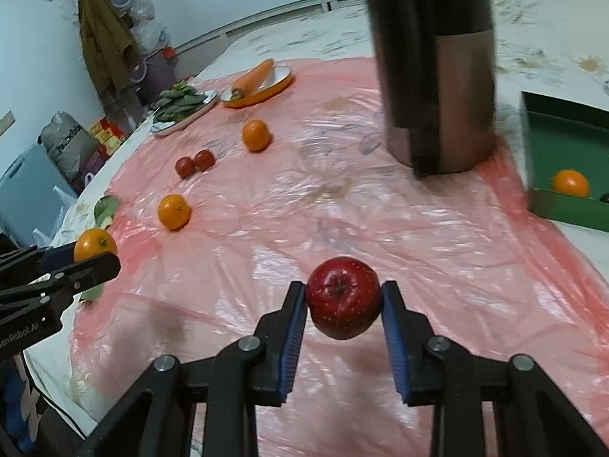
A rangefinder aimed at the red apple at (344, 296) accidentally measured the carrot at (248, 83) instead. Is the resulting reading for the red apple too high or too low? Too high
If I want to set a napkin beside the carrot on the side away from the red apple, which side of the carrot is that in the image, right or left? Left
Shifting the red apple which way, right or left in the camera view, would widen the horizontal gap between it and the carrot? Right
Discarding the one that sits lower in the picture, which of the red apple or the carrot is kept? The carrot
